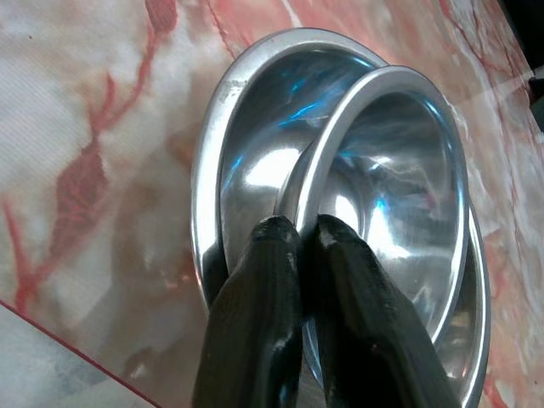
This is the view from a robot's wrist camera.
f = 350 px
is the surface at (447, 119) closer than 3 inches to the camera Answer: No.
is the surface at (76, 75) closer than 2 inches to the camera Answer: No.
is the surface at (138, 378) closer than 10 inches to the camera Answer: Yes.
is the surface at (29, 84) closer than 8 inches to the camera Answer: Yes.
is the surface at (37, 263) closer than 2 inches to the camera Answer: No.
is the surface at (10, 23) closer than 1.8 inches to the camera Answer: No.
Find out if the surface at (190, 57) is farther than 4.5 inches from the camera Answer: Yes.
